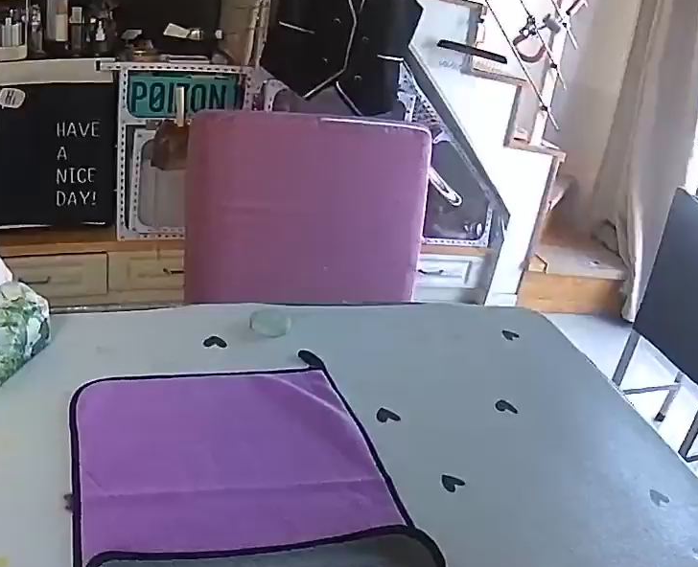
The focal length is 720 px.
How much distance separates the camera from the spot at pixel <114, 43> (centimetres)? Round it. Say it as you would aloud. Two hundred fourteen centimetres.
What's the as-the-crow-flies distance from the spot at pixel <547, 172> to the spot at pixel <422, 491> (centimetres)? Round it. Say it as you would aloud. Two hundred twenty-five centimetres.
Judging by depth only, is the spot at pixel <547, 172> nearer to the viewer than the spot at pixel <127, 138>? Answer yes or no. No.
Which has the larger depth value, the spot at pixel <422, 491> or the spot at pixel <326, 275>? The spot at pixel <326, 275>.
